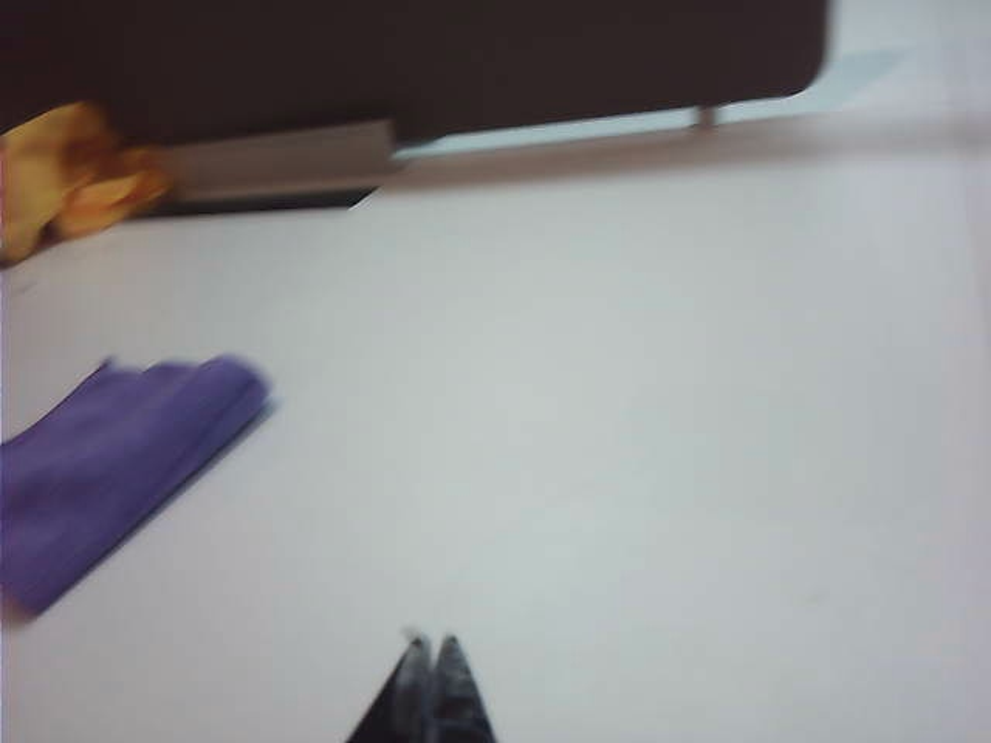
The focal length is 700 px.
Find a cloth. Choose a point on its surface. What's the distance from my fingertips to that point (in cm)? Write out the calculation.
Where the fingertips would meet: at (438, 643), depth ≈ 9.6 cm
Cloth: at (70, 181), depth ≈ 85.5 cm
Ahead = object depth - fingertip depth = 85.5 - 9.6 = 75.9 cm
Right of the fingertips ≈ -51.6 cm
Down from the fingertips ≈ -26.4 cm
Distance = sqrt(ahead^2 + right^2 + down^2) = sqrt(75.9^2 + (-51.6)^2 + (-26.4)^2) = 95.5 cm
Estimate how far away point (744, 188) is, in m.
0.524
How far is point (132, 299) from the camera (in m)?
0.623
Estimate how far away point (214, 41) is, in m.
0.784
